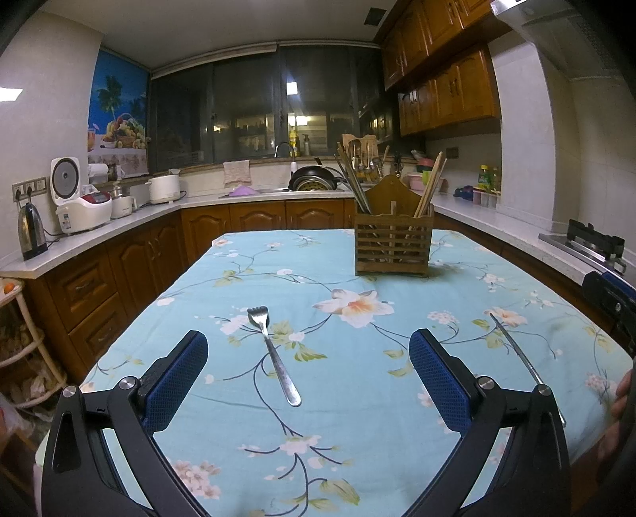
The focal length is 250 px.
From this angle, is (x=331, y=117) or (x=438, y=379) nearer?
(x=438, y=379)

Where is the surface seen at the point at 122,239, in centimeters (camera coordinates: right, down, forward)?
(-84.0, -10.0, 88.9)

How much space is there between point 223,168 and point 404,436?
2071 mm

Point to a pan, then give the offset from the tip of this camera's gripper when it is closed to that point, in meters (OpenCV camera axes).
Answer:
[313, 172], offset (0.048, -0.607, 1.370)

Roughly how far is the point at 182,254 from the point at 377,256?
1415mm

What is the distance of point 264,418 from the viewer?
17.7 cm

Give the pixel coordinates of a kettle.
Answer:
[32, 233]

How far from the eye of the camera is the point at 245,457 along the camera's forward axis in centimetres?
13.9

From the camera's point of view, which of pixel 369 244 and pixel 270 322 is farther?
pixel 369 244

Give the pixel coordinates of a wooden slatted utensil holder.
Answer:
(392,239)

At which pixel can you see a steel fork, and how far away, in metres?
[274, 352], 0.261 metres

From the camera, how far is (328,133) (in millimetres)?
1910

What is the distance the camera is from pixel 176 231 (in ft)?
4.62

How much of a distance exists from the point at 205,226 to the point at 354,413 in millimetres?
1516

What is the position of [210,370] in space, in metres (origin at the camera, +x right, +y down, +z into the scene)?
(-0.101, 0.115, 0.228)

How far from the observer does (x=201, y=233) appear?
1498 millimetres

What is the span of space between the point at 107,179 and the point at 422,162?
2.36m

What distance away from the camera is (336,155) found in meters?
1.89

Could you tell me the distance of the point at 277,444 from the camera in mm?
153

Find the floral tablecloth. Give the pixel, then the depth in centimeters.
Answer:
[318,398], 19.9 centimeters

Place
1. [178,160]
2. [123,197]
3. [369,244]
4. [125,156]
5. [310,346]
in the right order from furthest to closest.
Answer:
[178,160] → [125,156] → [123,197] → [369,244] → [310,346]

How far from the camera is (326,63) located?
1689 millimetres
